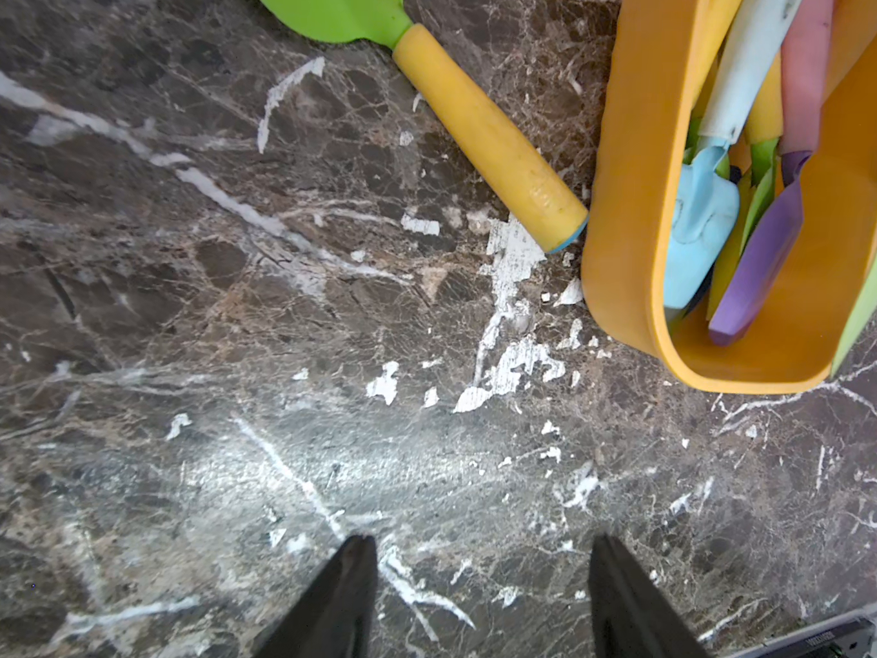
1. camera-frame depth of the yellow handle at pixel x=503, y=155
About 17.7 centimeters
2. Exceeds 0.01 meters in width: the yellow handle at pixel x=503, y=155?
Yes
